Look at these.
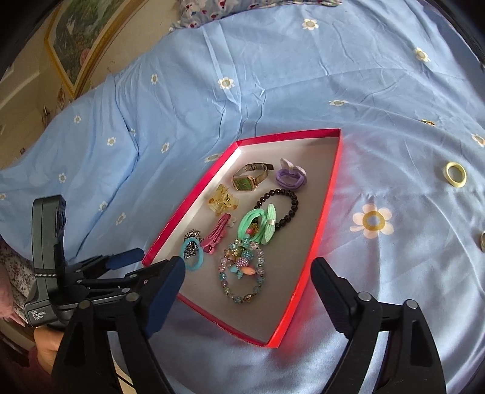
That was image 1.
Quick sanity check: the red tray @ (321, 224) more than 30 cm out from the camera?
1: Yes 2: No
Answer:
2
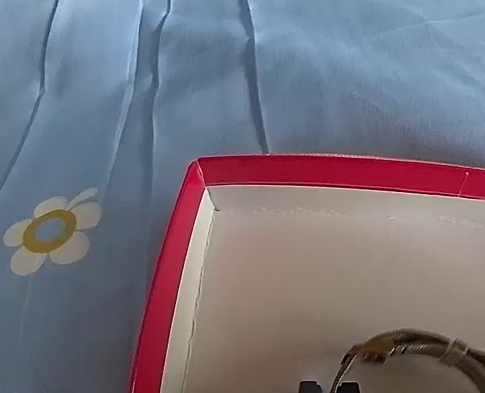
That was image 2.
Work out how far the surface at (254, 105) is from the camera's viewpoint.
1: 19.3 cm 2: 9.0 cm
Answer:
1
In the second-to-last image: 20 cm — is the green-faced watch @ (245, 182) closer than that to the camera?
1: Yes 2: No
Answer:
2
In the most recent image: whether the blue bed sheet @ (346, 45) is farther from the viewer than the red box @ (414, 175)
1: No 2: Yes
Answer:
2
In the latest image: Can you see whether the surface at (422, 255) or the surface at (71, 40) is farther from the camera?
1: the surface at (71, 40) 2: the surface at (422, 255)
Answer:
1
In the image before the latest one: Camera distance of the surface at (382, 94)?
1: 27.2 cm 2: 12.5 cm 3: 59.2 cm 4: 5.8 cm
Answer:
1
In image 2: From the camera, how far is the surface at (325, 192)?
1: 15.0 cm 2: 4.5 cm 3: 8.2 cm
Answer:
1
